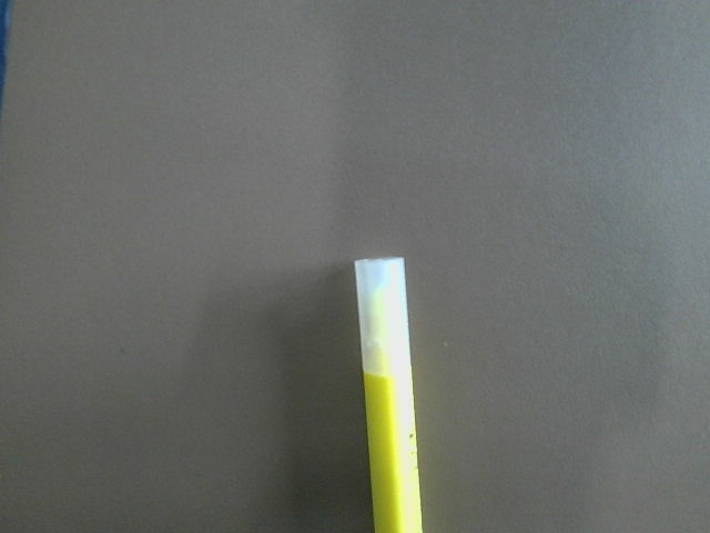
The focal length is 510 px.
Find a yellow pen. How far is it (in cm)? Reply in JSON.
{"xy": [381, 283], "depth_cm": 15.7}
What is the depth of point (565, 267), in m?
0.170
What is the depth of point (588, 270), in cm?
17.0
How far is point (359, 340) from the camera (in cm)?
17.0
